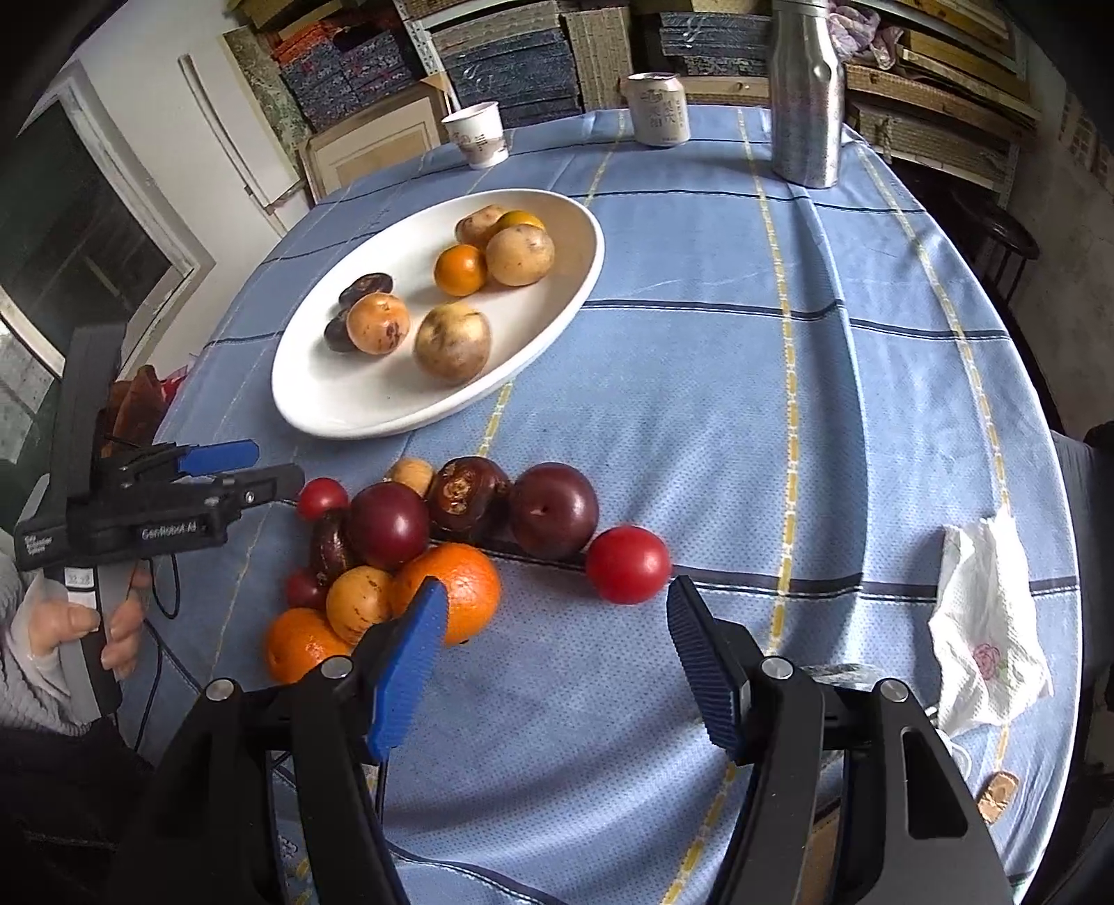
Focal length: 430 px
Operator: Could you tell me whether the red tomato at (628, 567) would fit into a gap 2 inches wide?
Robot: Yes
Operator: From where the camera stands, is the red tomato at (628, 567) or the white plate at (331, 394) closer?
Robot: The red tomato
Operator: How long would a straight line from the white plate at (331, 394) to the orange at (299, 639) be? Round it. Don't use digits.
Robot: Seven inches
